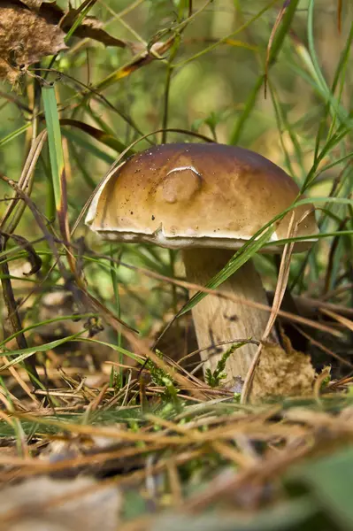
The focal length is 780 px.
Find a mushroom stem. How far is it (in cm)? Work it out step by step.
Position in the image: (226, 311)
Edge pixels: (214, 250), (237, 386)
Apparent size = √((237 − 214)² + (386 − 250)²) = 138 px
Actual size ≈ 5.7 cm
Depth = focal length × actual size ÷ apparent size = 780 × 5.7 ÷ 138 = 32.2 cm
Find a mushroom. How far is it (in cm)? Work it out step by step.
Position in the image: (204, 228)
Edge pixels: (153, 147), (275, 340)
Apparent size = √((275 − 153)² + (340 − 147)²) = 228 px
Actual size ≈ 8.4 cm
Depth = focal length × actual size ÷ apparent size = 780 × 8.4 ÷ 228 = 28.7 cm
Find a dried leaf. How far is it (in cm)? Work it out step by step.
Position in the image: (281, 373)
Edge pixels: (252, 381), (310, 365)
Apparent size = √((310 − 252)² + (381 − 365)²) = 60 px
Actual size ≈ 2.0 cm
Depth = focal length × actual size ÷ apparent size = 780 × 2.0 ÷ 60 = 26.0 cm
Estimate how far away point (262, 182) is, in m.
0.291
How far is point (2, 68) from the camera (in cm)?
28.0
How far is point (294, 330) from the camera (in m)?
0.350
